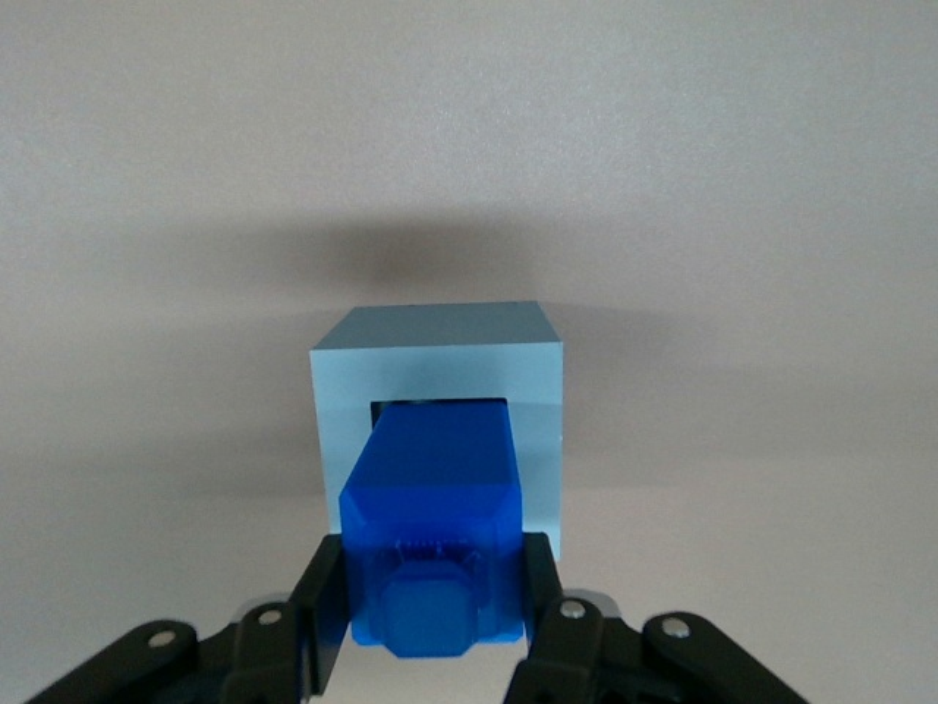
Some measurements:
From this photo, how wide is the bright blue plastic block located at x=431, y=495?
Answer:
about 4.4 cm
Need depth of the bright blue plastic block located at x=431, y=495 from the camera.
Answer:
about 14.2 cm
